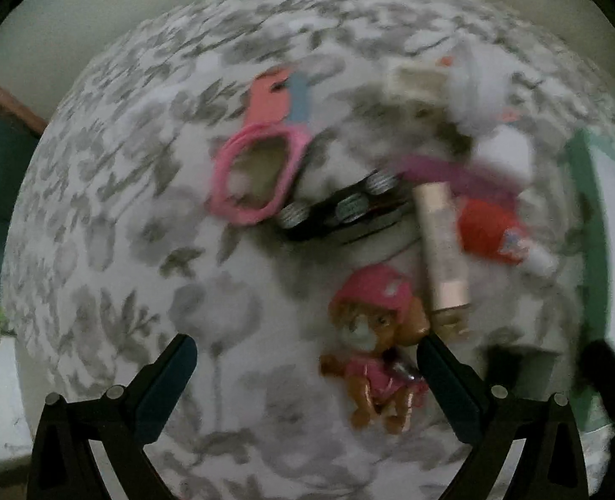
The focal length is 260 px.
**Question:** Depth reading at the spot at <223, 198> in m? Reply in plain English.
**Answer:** Around 0.126 meters.

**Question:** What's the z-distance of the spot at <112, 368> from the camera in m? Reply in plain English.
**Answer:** The spot at <112, 368> sits about 0.124 meters away.

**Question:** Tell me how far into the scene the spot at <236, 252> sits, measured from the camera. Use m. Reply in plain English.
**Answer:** The spot at <236, 252> sits about 0.124 meters away.

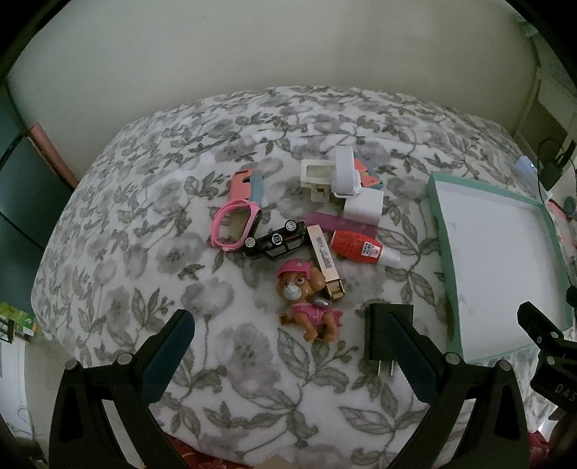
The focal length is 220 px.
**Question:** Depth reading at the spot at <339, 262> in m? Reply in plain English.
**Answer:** Around 0.232 meters.

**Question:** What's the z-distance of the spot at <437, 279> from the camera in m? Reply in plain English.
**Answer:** The spot at <437, 279> sits about 0.206 meters away.

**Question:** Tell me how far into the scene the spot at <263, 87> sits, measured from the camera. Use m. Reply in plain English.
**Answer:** The spot at <263, 87> sits about 0.480 meters away.

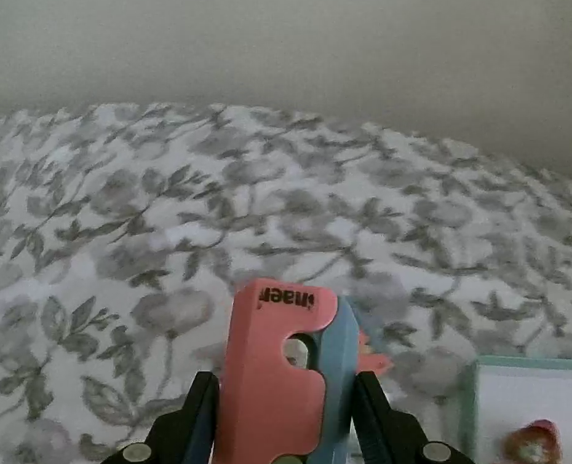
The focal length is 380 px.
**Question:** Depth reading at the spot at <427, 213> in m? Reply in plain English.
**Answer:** Around 0.386 meters.

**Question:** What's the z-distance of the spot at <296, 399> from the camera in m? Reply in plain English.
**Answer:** The spot at <296, 399> sits about 0.097 meters away.

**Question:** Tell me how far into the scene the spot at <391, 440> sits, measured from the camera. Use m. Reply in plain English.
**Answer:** The spot at <391, 440> sits about 0.075 meters away.

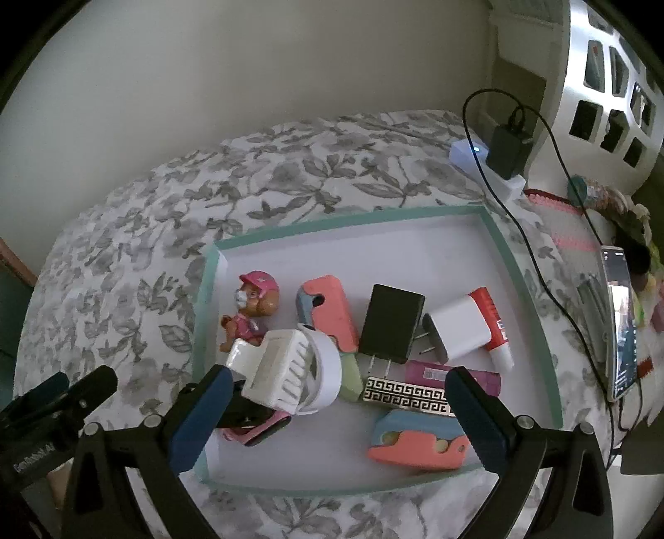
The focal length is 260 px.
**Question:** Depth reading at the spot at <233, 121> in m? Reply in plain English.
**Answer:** Around 0.438 meters.

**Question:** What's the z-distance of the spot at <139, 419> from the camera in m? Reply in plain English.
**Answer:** The spot at <139, 419> sits about 0.192 meters away.

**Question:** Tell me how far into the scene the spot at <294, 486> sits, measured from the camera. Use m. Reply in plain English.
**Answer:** The spot at <294, 486> sits about 0.157 meters away.

